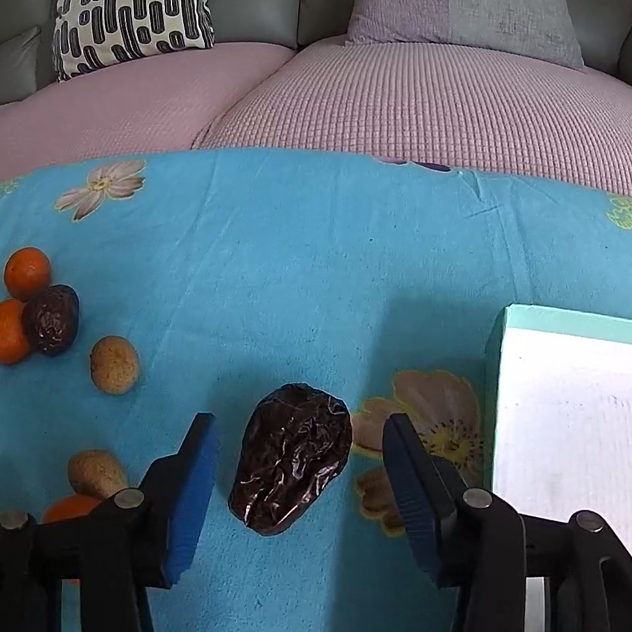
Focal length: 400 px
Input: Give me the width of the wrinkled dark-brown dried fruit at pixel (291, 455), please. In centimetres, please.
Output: 3.3 centimetres
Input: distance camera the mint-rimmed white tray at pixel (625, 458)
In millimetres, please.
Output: 117 millimetres
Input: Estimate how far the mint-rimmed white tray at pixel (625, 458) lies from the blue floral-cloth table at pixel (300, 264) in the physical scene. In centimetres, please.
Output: 18.5 centimetres
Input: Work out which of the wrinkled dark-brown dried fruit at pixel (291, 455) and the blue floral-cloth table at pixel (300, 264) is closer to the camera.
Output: the wrinkled dark-brown dried fruit
